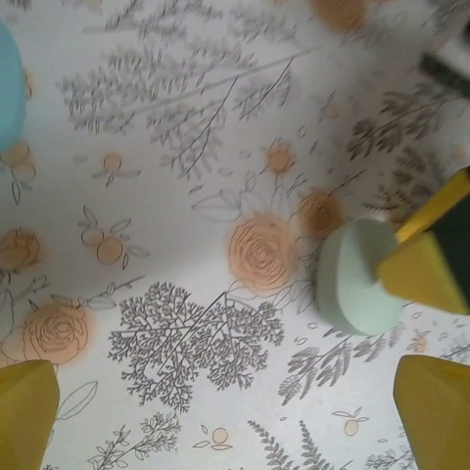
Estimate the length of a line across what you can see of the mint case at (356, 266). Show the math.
True size ≈ 5.6 cm
Edges: (351, 220), (364, 334)
Size in the image = √((364 − 351)² + (334 − 220)²) = 115 px
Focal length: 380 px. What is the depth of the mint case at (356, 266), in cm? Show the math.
Depth = focal length × true size / size in the image = 380 × 5.6 / 115 = 18.5 cm
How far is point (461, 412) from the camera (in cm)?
6.9
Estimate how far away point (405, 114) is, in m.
0.246
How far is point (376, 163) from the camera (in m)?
0.233
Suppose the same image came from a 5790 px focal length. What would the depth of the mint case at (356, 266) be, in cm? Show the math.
Depth = focal length × true size / size in the image = 5790 × 5.6 / 115 = 281.9 cm
